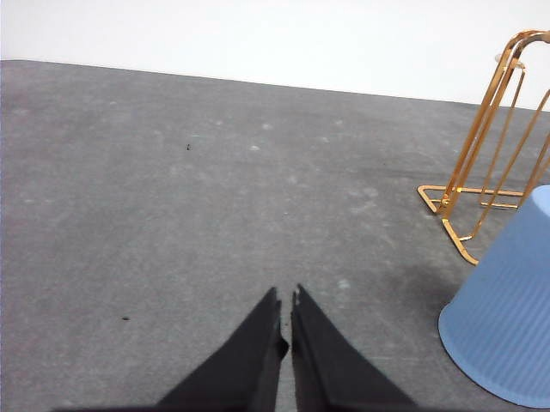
- range to the surface at (210, 372): 7.7 centimetres.
- point-to-point distance the surface at (210, 372)–the surface at (186, 131): 44.8 centimetres.
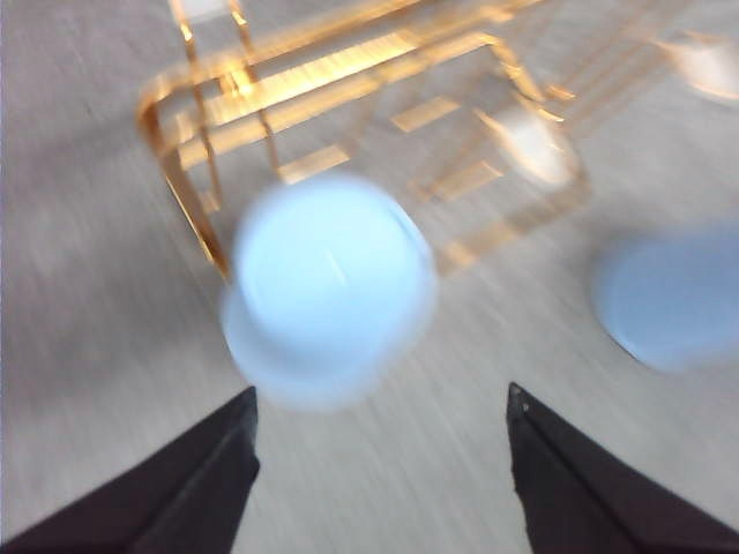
- range to the surface at (343, 95): 32.8 centimetres.
- point-to-point distance the surface at (126, 217)–the surface at (343, 95): 14.7 centimetres.
